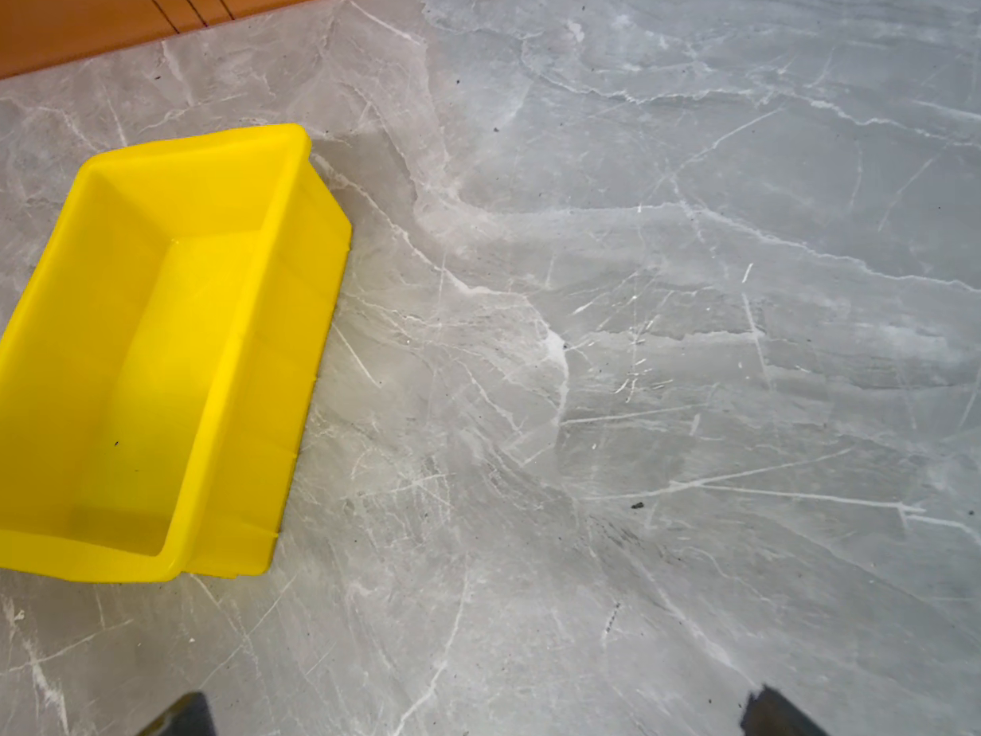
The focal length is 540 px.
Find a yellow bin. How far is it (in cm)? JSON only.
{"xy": [194, 144], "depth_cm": 33.2}
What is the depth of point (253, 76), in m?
0.48
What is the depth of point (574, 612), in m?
0.25
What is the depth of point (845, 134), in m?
0.29
